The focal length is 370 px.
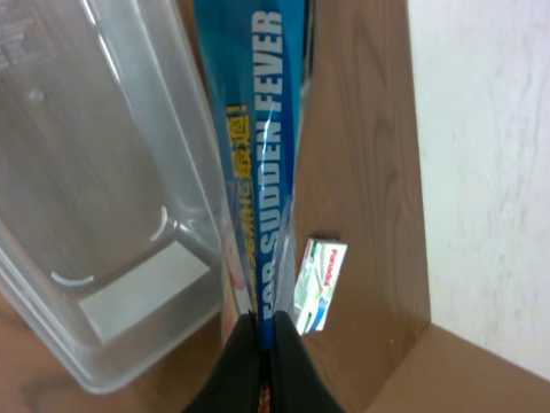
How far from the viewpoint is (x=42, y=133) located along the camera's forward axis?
0.243 meters

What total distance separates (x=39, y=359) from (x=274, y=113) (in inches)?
11.97

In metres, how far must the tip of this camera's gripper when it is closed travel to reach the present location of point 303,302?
0.378

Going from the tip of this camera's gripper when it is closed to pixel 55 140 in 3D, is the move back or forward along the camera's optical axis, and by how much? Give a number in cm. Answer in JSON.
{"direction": "forward", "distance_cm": 15.4}

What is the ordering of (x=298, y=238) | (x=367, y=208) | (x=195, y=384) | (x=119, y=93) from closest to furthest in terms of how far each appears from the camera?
1. (x=119, y=93)
2. (x=195, y=384)
3. (x=298, y=238)
4. (x=367, y=208)

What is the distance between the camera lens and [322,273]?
46.2 cm

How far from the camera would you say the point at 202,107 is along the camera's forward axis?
12.61 inches

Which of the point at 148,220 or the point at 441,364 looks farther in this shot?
the point at 441,364

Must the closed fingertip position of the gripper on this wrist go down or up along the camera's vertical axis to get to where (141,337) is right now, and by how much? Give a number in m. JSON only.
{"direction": "down", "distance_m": 0.054}

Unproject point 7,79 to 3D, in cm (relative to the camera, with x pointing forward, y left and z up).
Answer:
(22.2, 16.6, 7.8)

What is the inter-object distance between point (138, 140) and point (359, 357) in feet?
1.794

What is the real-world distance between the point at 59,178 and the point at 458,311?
764 mm

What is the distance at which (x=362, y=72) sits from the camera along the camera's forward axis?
455 mm

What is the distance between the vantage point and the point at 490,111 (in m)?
0.484

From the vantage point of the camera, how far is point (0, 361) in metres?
0.262

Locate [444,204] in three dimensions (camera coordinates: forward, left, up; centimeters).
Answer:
(62.8, -28.2, 0.3)

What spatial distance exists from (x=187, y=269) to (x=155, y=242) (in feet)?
0.151

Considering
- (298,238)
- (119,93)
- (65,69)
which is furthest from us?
(298,238)

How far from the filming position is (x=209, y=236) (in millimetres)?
362

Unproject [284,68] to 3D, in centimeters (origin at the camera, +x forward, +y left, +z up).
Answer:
(7.8, -0.2, 2.9)

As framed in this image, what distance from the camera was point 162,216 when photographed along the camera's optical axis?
1.048 ft

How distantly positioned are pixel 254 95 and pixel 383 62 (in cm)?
45.4

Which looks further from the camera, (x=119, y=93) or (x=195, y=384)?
(x=195, y=384)

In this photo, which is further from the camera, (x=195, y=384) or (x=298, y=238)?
(x=298, y=238)

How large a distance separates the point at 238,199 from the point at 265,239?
0.011 m

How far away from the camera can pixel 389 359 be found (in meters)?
0.745

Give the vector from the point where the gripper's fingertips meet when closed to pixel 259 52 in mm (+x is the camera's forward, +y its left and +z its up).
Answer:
(-19, 0, 66)
